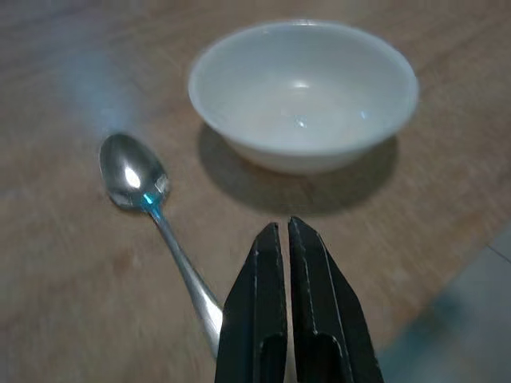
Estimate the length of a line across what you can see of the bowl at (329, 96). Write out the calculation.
Real size ≈ 13.7 cm
Edge pixels: (189, 96), (417, 96)
Size in the image = 417 - 189 = 228 px
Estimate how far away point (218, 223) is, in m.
0.19
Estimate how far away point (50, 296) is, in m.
0.16
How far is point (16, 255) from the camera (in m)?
0.18
